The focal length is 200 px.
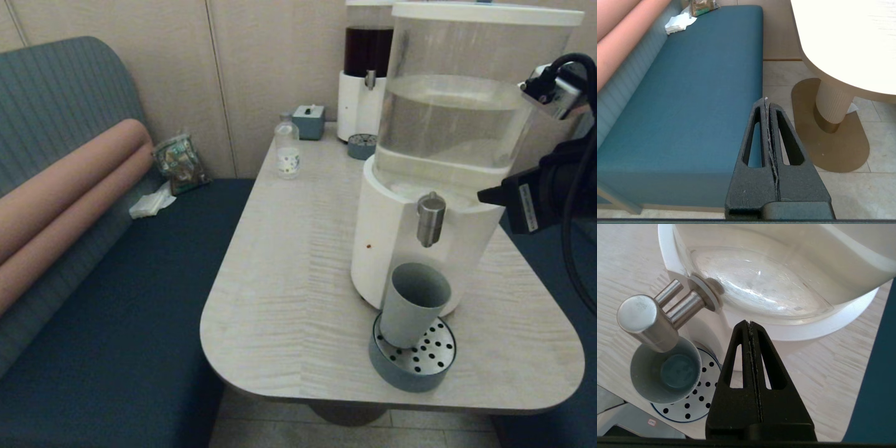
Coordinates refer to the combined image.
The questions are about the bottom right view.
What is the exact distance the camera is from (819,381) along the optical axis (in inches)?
15.55

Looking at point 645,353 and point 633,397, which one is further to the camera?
point 633,397

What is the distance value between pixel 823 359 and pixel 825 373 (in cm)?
2.7

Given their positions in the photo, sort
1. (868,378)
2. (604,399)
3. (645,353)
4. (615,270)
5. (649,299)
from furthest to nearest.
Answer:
1. (604,399)
2. (868,378)
3. (615,270)
4. (645,353)
5. (649,299)

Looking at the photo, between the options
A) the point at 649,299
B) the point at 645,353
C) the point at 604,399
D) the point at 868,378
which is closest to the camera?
the point at 649,299

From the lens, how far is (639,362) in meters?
0.225

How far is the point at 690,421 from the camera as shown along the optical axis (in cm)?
29.6

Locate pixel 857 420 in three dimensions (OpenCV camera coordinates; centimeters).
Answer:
(21.4, 16.3, 40.4)

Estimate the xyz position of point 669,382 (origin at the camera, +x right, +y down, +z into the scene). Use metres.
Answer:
(-0.121, 0.072, 0.304)

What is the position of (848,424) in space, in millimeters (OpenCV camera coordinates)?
(186, 163, 382)

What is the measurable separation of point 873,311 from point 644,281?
1.570 ft

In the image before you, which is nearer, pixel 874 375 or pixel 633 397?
pixel 633 397

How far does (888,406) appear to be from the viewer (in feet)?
1.480

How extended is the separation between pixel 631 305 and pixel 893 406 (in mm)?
552

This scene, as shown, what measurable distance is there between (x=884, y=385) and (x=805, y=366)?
7.39 inches

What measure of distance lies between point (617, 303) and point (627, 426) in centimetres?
63.2

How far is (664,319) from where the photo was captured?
0.129m

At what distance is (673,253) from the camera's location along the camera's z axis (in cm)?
15.0

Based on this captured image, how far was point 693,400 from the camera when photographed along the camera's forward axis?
30.4cm

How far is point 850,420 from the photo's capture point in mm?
393

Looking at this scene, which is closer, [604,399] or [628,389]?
[628,389]

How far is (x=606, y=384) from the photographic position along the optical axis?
1.055ft

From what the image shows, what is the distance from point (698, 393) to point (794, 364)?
193mm
